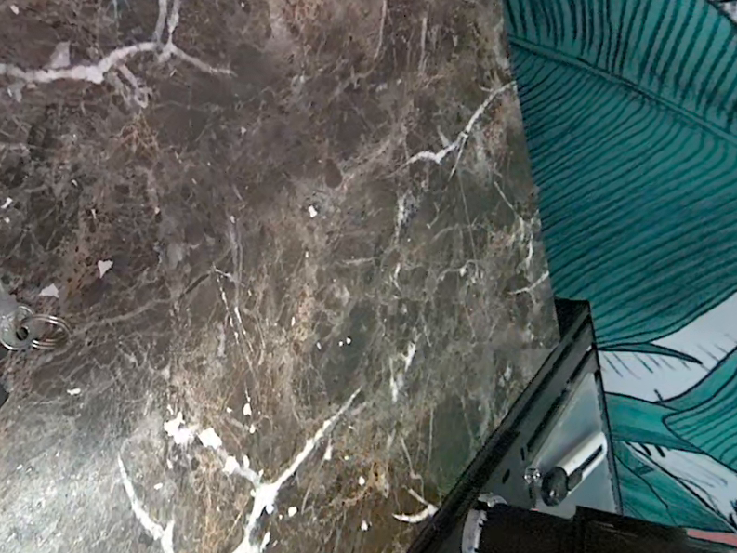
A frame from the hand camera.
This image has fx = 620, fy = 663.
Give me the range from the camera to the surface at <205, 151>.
Roughly 30.1 centimeters from the viewpoint.
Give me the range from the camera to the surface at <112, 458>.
Roughly 24.9 centimeters from the viewpoint.
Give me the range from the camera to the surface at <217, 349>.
Roughly 30.4 centimeters from the viewpoint.
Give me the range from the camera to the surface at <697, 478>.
Roughly 78.0 centimeters from the viewpoint.
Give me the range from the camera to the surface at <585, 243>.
Roughly 73.0 centimeters from the viewpoint.
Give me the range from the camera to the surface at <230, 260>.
Roughly 31.4 centimeters from the viewpoint.
